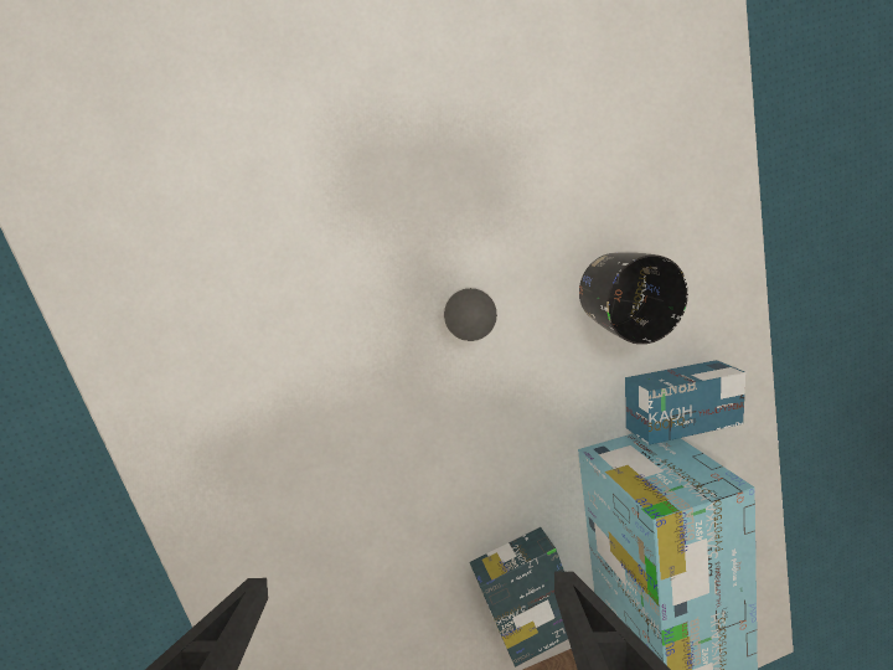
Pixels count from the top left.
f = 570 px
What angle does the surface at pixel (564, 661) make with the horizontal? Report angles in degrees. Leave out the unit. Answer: 90
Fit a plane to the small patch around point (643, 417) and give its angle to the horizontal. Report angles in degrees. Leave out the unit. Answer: 89
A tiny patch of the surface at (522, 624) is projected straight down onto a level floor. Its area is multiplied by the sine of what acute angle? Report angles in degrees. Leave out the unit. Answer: 90
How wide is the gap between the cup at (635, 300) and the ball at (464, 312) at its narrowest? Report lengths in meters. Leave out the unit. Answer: 0.08
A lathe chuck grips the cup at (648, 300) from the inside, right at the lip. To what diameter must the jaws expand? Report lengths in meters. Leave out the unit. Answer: 0.07
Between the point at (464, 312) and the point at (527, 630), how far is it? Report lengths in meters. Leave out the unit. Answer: 0.32
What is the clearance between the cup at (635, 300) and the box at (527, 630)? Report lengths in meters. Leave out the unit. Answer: 0.20
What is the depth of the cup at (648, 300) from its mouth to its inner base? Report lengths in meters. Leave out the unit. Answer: 0.05
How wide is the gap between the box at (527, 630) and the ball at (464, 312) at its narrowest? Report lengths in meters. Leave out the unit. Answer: 0.21
